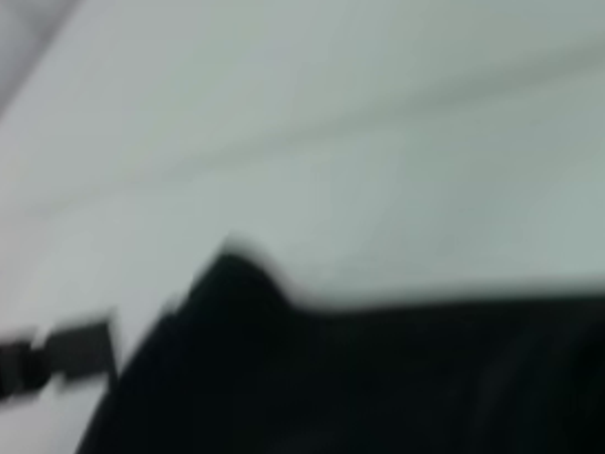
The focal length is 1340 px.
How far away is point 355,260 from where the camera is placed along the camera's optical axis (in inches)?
19.01

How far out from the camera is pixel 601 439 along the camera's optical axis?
0.309 meters

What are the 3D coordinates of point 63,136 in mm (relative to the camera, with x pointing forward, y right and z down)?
(794, -138, -53)

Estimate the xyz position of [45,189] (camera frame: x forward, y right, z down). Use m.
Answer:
(0.757, -0.141, -0.021)

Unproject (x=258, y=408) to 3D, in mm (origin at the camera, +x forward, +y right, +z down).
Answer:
(439, -14, 58)

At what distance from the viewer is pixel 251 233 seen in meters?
0.551

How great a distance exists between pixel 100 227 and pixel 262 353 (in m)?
0.226

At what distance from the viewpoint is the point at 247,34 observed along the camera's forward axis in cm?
69.4

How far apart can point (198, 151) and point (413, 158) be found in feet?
0.558

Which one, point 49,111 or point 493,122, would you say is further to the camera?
point 49,111

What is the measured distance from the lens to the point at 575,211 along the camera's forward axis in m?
0.410

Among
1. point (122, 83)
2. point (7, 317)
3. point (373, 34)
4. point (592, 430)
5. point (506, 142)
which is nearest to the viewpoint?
point (592, 430)

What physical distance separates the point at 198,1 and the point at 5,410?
0.280 m

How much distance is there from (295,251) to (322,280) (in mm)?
29

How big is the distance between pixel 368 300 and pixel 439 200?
0.043 m

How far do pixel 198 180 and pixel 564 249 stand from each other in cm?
25.4

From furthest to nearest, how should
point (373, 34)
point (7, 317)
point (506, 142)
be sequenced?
point (7, 317), point (373, 34), point (506, 142)

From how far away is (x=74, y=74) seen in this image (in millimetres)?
856

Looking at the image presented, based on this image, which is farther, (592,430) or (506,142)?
(506,142)

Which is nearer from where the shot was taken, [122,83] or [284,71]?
[284,71]

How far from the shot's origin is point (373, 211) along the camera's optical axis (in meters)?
0.495

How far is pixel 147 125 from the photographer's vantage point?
710mm

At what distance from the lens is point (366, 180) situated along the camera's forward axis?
513mm
